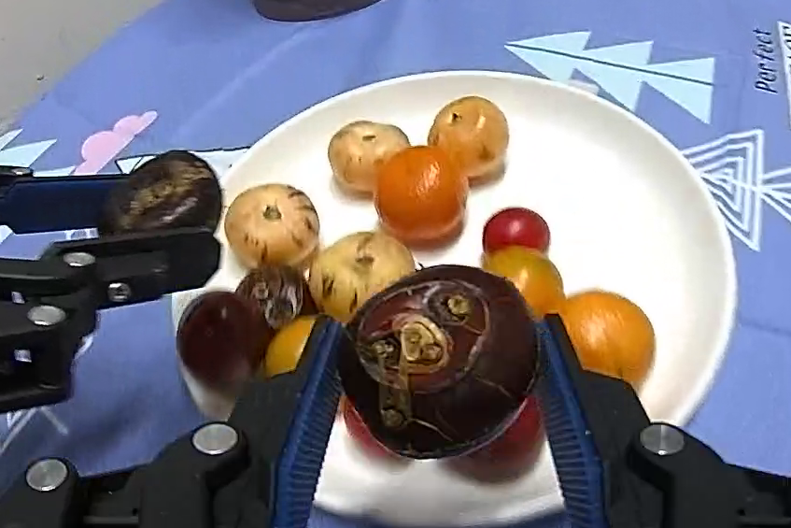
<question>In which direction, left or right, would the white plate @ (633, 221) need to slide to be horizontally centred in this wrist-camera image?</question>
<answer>left</answer>
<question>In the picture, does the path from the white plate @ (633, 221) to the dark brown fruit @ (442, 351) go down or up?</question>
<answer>down</answer>
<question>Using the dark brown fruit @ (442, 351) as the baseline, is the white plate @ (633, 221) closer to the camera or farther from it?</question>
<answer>farther</answer>
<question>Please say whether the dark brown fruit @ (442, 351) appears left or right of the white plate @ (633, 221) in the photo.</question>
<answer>left</answer>
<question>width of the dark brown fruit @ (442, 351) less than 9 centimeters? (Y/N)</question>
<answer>Y</answer>
